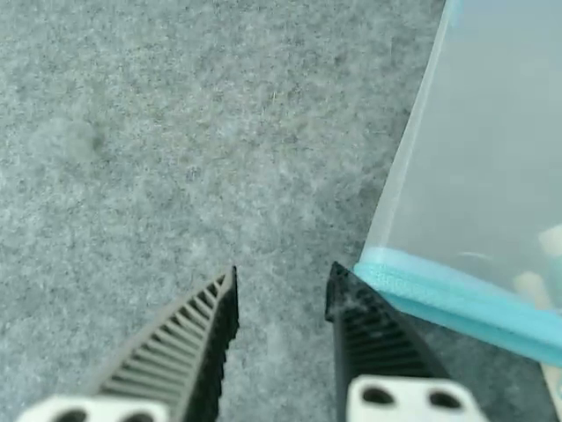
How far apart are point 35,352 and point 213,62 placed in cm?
17.0

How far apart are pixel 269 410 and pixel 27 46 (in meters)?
0.247

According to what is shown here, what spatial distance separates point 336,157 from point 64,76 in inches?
6.49

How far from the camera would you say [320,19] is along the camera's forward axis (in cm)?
21.5

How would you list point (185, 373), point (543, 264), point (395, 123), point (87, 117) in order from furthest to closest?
point (87, 117) → point (395, 123) → point (543, 264) → point (185, 373)

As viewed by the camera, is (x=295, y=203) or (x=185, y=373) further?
(x=295, y=203)

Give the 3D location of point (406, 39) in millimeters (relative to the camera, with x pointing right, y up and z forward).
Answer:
(64, 88, 205)

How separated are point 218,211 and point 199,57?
0.296 feet

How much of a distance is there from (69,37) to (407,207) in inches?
8.56

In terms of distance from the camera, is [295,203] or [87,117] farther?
[87,117]

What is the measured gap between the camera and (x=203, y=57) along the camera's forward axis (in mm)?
220

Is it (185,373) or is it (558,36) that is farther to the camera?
(558,36)

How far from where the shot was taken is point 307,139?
0.197 m

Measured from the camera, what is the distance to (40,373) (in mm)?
183

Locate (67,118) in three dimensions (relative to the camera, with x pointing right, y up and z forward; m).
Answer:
(-0.119, 0.051, 0.222)

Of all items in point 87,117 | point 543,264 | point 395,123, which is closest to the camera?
point 543,264

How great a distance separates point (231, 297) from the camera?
0.116 metres

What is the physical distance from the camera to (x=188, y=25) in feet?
0.745

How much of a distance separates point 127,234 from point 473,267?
0.160m

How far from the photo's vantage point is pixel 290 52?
21.2cm

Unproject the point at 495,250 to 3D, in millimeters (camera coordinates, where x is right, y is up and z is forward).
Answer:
(91, -17, 170)

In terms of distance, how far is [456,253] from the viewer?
171 millimetres

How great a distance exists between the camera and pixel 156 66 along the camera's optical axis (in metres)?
0.223
